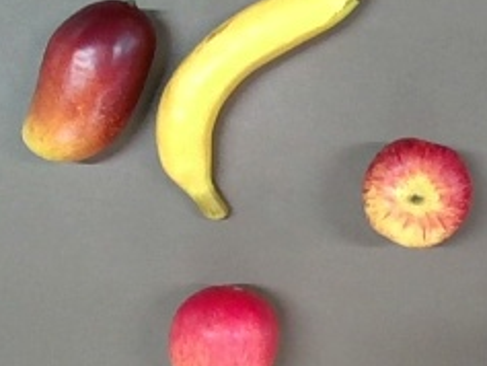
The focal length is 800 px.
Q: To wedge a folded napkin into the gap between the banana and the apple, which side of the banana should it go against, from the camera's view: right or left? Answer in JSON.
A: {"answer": "right"}
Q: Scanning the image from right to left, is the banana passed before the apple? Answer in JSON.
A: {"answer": "no"}
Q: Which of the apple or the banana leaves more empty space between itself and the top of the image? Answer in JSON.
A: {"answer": "the apple"}
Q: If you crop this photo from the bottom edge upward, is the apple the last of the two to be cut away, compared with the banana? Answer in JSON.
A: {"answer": "no"}
